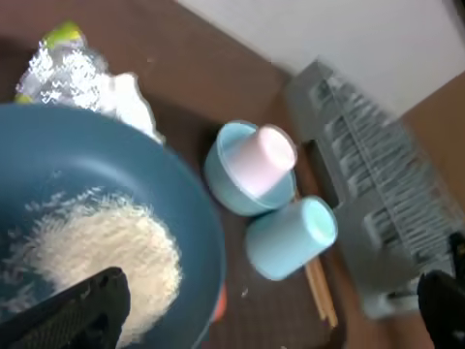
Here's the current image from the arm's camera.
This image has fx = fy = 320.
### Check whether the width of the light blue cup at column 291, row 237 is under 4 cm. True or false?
false

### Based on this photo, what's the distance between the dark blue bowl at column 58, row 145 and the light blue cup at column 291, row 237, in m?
~0.22 m

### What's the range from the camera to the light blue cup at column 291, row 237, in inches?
Depth: 13 in.

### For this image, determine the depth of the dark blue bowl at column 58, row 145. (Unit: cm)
25 cm from the camera.

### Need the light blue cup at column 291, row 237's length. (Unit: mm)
Maybe 108 mm.

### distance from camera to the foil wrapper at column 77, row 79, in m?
It's about 0.27 m away.

